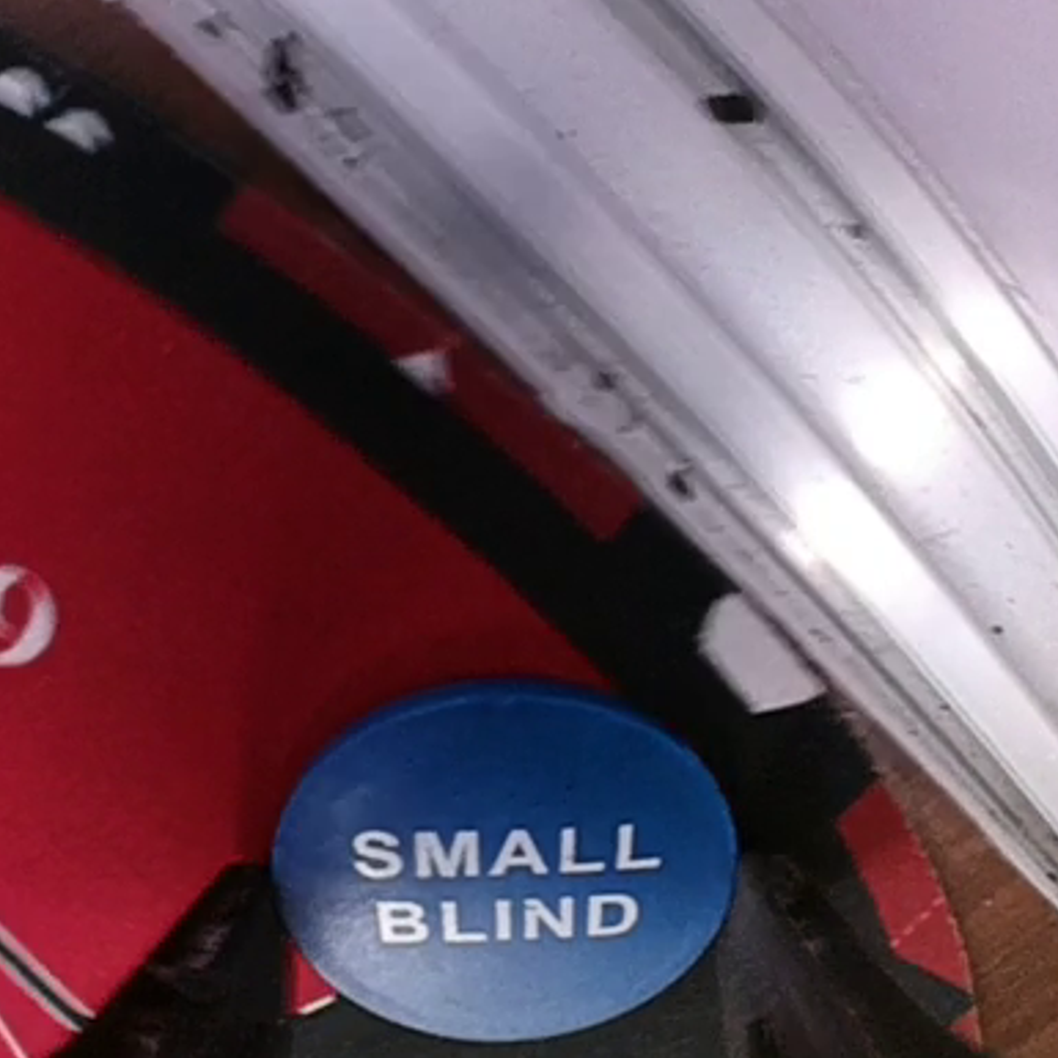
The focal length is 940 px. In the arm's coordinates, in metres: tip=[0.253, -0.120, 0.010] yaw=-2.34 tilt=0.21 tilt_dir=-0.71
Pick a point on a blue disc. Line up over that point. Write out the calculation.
Blue disc: pixel (507, 856)
Spot straight below the gripper: (505, 911)
Error right in the image ≈ 0.000 m
Error up in the image ≈ 0.013 m
Image right, in the arm's axes = (cos(yaw), sin(yaw)) = (cos(-2.34), sin(-2.34)) = (-0.696, -0.718)
Image up, in the arm's axes = (-sin(yaw), cos(yaw)) = (0.718, -0.696)
Move = error right × image right + error up × image up = 0.000 × (-0.696, -0.718) + 0.013 × (0.718, -0.696) = (0.009, -0.009) m
New position = tip + move = (0.253, -0.120) + (0.009, -0.009) = (0.262, -0.129) m
Distance to move = √(0.009² + (-0.009)²) = 0.013 m
Lined up already (within 0.02 m)? 0.013 < 0.02, so yes
